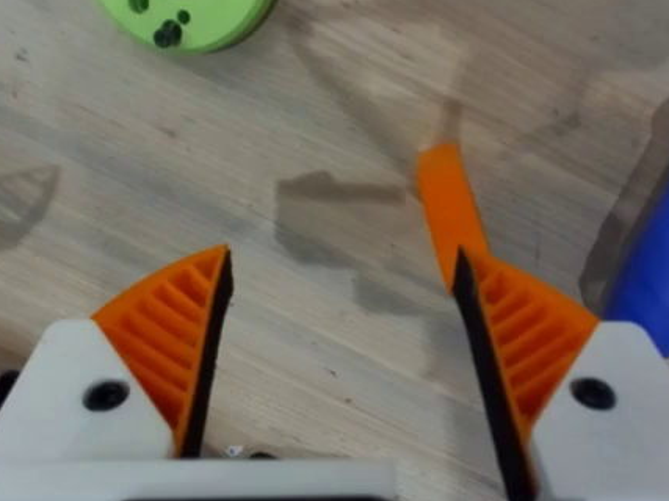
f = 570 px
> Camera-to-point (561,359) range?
About 0.130 m.
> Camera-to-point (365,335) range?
About 0.331 m.
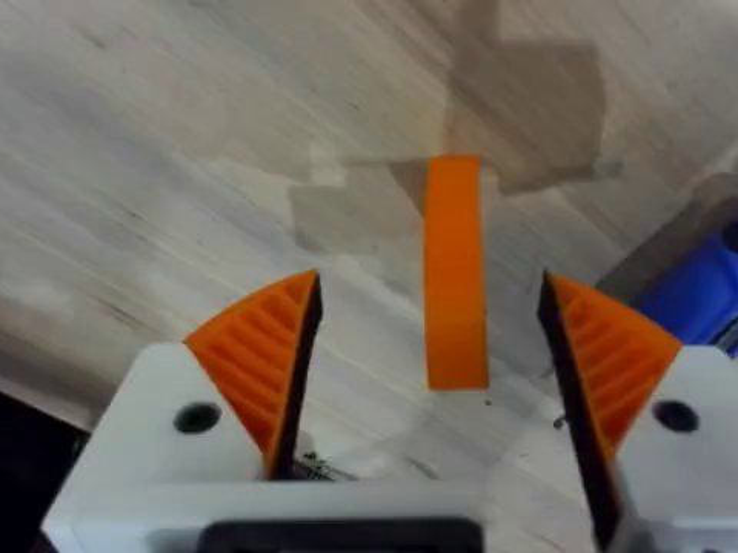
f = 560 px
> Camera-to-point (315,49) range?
About 0.207 m.
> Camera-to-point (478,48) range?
About 0.199 m.
